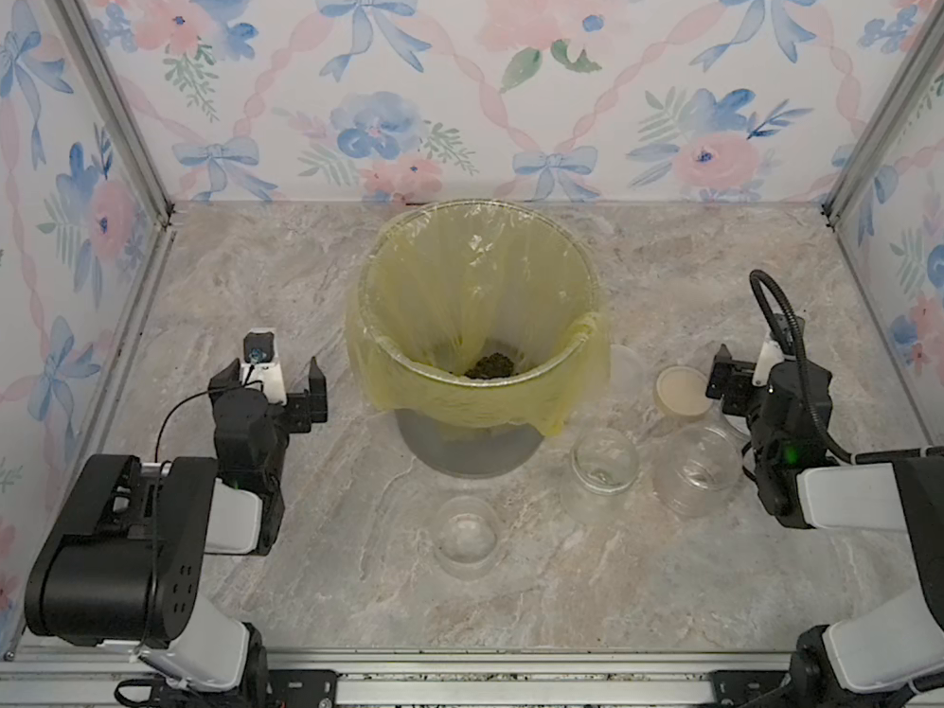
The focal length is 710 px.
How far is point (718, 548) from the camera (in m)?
0.873
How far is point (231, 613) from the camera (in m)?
0.827
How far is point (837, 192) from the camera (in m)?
1.232
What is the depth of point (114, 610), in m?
0.451
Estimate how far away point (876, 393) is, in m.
1.012
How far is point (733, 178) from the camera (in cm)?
123.7
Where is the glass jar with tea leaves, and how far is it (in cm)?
(605, 461), 93.3 cm
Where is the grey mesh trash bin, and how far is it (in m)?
(470, 451), 0.951 m
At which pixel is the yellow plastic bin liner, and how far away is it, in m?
(505, 296), 0.896 m
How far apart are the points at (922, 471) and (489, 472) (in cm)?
52.7
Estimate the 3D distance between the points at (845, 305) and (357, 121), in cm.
82.3
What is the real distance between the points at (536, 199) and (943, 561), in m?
0.880
